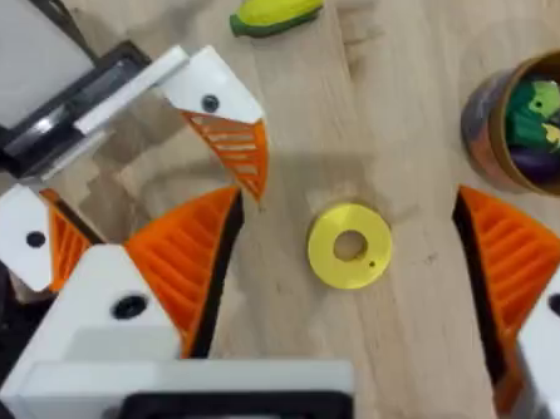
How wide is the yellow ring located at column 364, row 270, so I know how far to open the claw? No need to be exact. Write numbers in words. Nine centimetres
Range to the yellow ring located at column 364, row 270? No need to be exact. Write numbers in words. Forty-eight centimetres
